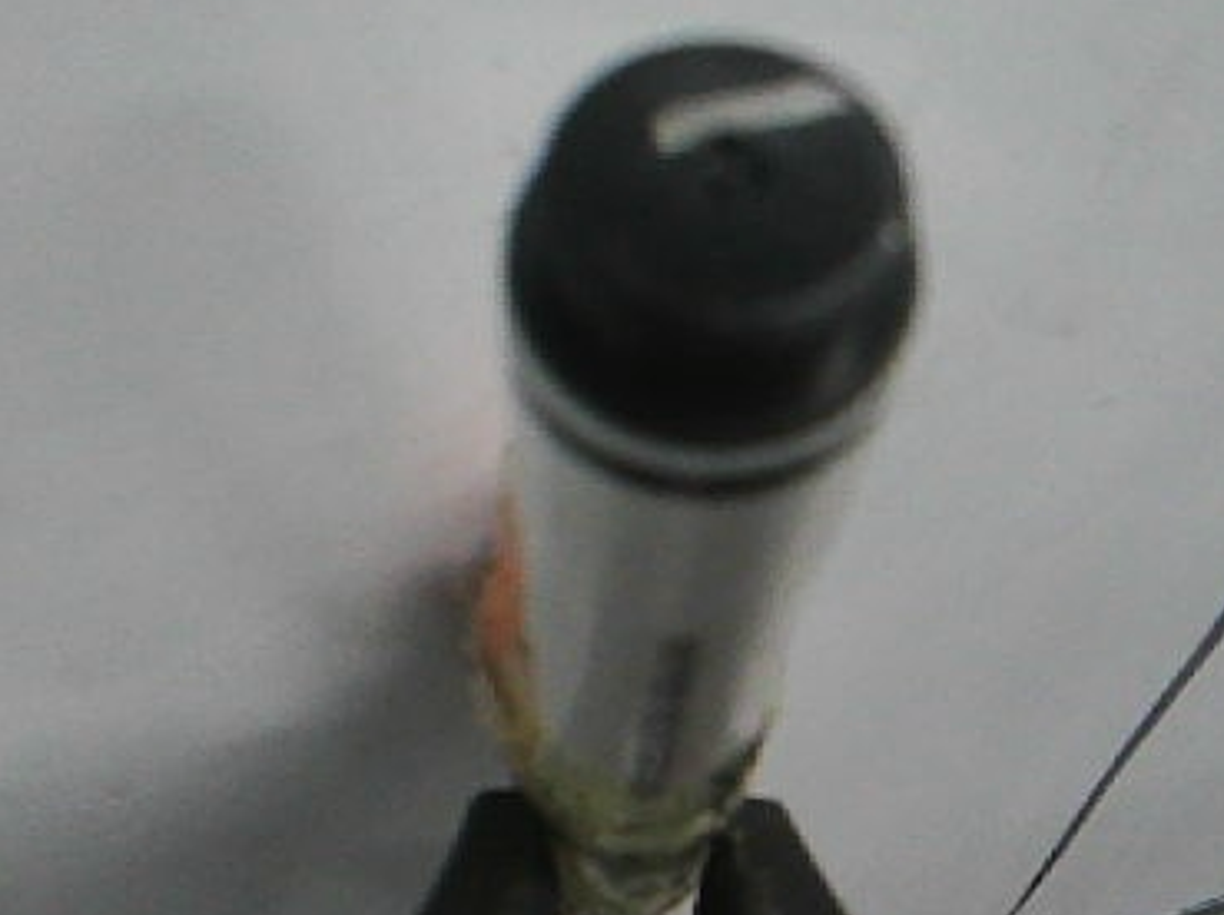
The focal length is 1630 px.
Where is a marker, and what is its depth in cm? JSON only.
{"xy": [708, 250], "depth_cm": 8.8}
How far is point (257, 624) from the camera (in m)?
0.125
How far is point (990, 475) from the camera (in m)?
0.150
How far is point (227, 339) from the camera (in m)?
0.105
